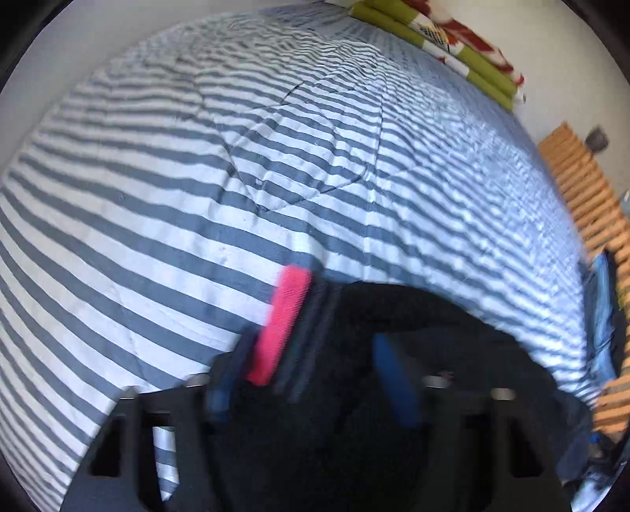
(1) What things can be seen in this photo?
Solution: There is a bed with a striped cover, a dark piece of cloth, some folded fabric at the far end, a slatted wooden object and part of a black gripper.
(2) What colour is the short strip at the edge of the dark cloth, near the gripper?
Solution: The strip is bright pinkish red.
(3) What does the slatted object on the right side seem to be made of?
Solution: Wood or bamboo
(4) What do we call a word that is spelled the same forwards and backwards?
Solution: A word that reads the same in both directions is called a palindrome.
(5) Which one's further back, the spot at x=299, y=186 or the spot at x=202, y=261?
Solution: The spot at x=299, y=186.
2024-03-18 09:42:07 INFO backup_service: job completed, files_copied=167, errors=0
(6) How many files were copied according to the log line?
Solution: 167 files
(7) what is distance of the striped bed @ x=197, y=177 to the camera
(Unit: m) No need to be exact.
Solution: 0.13 metres.
